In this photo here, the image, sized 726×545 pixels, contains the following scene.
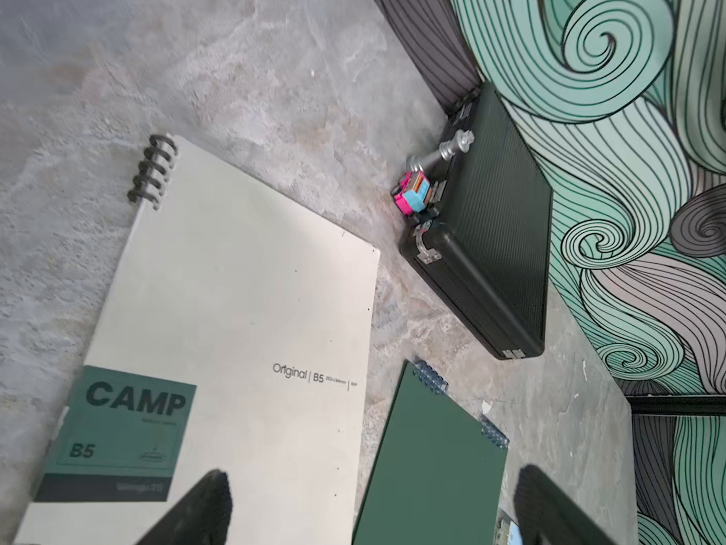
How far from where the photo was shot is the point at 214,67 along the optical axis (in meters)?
0.264

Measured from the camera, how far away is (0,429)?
152mm

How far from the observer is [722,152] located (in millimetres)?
436

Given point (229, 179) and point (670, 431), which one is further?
point (670, 431)

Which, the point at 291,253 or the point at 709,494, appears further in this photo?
the point at 709,494

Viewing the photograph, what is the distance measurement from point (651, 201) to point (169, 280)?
0.640 meters

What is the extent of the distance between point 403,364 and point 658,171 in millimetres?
468

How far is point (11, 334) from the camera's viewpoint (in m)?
0.162

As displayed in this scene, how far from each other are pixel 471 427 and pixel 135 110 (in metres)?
0.379

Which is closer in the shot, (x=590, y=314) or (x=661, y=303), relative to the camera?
(x=661, y=303)

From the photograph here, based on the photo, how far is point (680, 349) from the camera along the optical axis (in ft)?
2.224

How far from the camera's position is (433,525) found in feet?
0.956

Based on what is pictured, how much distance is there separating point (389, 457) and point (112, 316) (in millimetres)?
215

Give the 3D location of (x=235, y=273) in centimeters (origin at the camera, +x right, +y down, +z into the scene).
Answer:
(-8.4, 0.1, 23.2)

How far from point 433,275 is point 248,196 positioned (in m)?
0.193

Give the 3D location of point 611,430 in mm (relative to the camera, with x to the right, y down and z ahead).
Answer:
(480, 284, 640)

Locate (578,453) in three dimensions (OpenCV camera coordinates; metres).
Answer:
(0.333, 0.262, 0.514)

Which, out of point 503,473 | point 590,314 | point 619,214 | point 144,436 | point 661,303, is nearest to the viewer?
point 144,436

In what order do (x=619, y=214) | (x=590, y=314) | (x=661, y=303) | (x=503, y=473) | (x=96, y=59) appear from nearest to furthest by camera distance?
(x=96, y=59)
(x=503, y=473)
(x=619, y=214)
(x=661, y=303)
(x=590, y=314)

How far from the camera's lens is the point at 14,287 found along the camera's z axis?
0.550 feet

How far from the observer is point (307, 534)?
8.71 inches

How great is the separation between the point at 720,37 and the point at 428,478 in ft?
1.732

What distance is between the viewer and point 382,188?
1.171 feet
